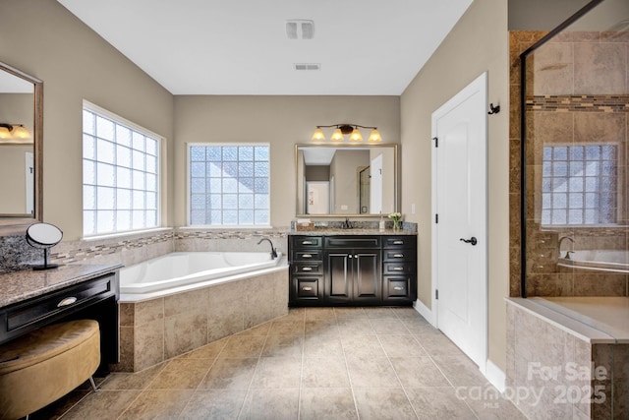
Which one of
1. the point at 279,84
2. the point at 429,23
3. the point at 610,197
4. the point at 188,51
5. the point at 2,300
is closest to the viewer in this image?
the point at 2,300

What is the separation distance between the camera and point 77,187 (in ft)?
7.75

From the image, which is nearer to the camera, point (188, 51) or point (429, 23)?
point (429, 23)

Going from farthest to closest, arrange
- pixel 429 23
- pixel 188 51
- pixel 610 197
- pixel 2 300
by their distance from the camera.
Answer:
pixel 188 51 > pixel 429 23 > pixel 610 197 > pixel 2 300

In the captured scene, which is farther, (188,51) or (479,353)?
(188,51)

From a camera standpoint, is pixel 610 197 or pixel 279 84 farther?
pixel 279 84

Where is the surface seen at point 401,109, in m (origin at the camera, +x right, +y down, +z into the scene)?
(1.16, -1.34, 3.90)

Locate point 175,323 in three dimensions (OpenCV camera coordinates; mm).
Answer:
(-1106, 899, 2318)

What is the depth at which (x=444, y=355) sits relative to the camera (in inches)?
91.4

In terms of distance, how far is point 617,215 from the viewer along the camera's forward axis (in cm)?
154

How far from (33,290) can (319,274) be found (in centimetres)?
249

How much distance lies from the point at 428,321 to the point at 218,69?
3.47m

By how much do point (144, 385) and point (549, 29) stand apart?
3.42 metres

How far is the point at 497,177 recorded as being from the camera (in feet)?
6.16

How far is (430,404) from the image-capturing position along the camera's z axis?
5.77 ft

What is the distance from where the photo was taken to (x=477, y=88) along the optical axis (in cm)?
208

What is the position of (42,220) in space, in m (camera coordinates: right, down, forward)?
(-1.90, 0.08, 2.04)

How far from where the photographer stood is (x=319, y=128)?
3.85m

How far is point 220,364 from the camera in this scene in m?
2.20

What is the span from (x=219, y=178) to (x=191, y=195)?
1.46 ft

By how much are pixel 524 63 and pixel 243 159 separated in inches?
125

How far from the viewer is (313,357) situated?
7.52ft

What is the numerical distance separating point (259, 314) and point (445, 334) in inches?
69.9
